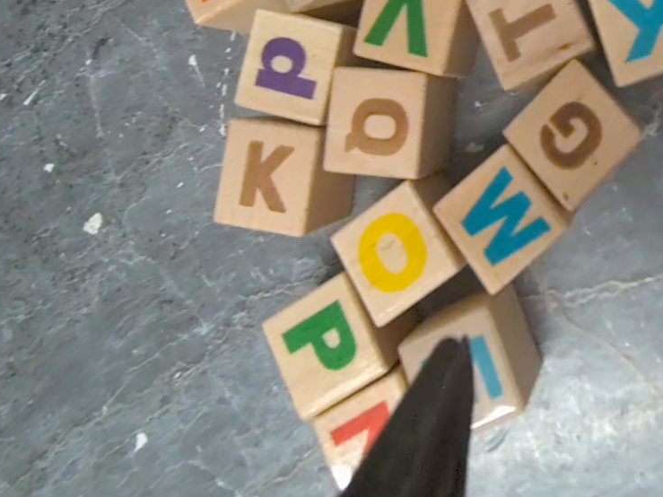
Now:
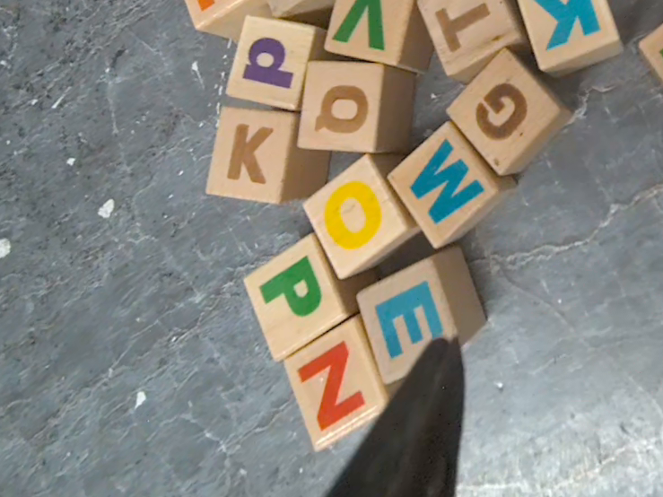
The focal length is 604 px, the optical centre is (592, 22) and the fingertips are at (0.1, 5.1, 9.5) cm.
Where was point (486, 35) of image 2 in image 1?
[552, 43]
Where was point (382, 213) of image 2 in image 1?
[428, 251]
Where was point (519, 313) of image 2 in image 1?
[580, 357]
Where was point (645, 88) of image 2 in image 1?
out of view
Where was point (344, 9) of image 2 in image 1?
[378, 6]
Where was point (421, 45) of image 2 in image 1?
[468, 48]
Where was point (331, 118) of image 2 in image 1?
[364, 137]
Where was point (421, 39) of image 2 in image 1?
[470, 42]
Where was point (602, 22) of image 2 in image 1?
out of view
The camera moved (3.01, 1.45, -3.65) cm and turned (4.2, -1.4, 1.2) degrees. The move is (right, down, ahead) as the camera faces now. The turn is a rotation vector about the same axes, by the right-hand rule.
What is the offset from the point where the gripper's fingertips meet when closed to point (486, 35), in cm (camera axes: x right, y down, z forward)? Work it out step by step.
Same point in image 1: (552, 43)
Lens distortion: small
Corrected for the turn = (552, 43) rotated by (-4.2, 1.4, -1.2) degrees = (568, 88)
Parallax in x = 568 - 486 = 82 px
Pixels from centre = 568 - 592 = -24 px
Depth = (focal length * move right - pixels from centre * move ahead) / parallax = (604 * 3.01 - (-24) * (-3.65)) / 82 = (1818.04 - 87.6) / 82 = 1730.44 / 82 = 21.1 cm
Right of the camera = (x - centre x) * depth / focal length = (486 - 592) * 21.1 / 604 = -3.7 cm
Down from the camera = (y - centre y) * depth / focal length = (35 - 22) * 21.1 / 604 = 0.5 cm
From the fingertips = (right, down, depth) - fingertips = (-3.7, 0.5, 21.1) - (0.1, 5.1, 9.5) = (-3.8, -4.6, 11.6) cm
Between the fingers? no
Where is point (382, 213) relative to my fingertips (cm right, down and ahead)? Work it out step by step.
Same point in image 1: (428, 251)
Lens distortion: small
Corrected for the turn = (428, 251) rotated by (-4.2, 1.4, -1.2) degrees = (444, 305)
Parallax in y = 305 - 213 = 92 px
Pixels from centre = 305 - 22 = 283 px
Depth = (focal length * move down - pixels from centre * move ahead) / parallax = (604 * 1.45 - 283 * (-3.65)) / 92 = (875.8 - (-1032.95)) / 92 = 1908.75 / 92 = 20.7 cm
Right of the camera: about -7.2 cm
Down from the camera: about 6.1 cm
From the fingertips = (right, down, depth) - fingertips = (-7.2, 6.1, 20.7) - (0.1, 5.1, 9.5) = (-7.3, 1.0, 11.2) cm
Between the fingers? no
